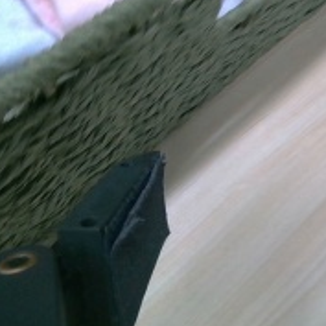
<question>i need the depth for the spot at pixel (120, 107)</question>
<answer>Around 5.6 inches</answer>
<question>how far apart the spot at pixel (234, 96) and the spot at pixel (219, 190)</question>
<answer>Around 2.1 inches</answer>
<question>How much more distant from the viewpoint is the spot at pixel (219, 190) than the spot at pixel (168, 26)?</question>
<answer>Around 3.7 inches</answer>
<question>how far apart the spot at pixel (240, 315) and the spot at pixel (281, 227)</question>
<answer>Around 1.9 inches</answer>
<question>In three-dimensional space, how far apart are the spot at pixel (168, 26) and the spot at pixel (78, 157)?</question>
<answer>Around 2.4 inches</answer>
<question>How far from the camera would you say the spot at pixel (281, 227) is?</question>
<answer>Around 8.2 inches</answer>
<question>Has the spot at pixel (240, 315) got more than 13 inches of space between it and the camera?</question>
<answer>Nope</answer>
